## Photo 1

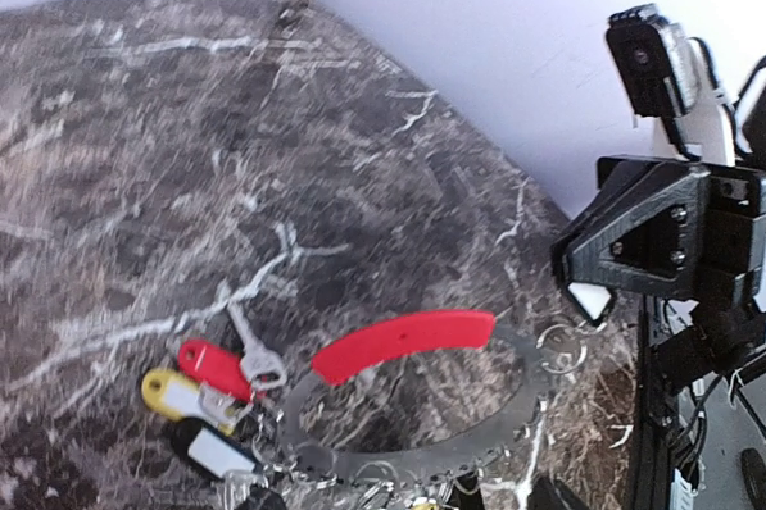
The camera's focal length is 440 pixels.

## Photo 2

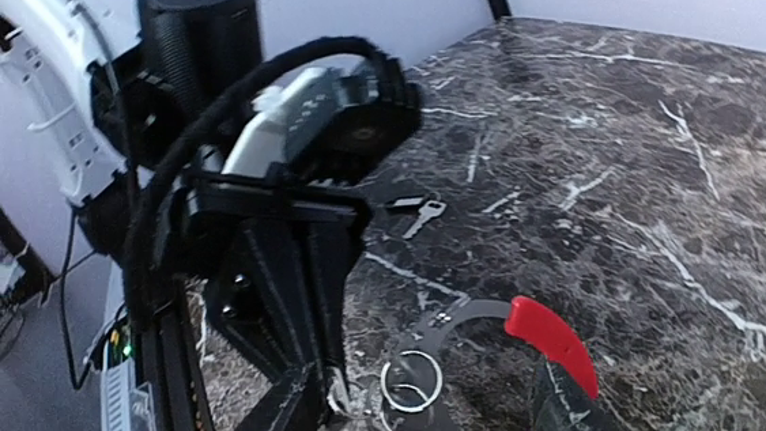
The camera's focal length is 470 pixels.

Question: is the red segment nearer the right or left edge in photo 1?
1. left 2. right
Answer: 1. left

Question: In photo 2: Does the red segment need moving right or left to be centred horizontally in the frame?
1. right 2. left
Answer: 2. left

